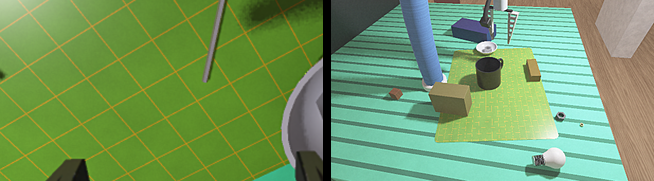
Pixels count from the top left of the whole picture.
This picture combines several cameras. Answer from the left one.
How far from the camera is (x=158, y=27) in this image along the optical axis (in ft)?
0.678

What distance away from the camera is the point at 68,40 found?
0.705ft

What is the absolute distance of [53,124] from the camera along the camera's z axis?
9.45 inches

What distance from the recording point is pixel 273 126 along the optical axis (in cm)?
22.7

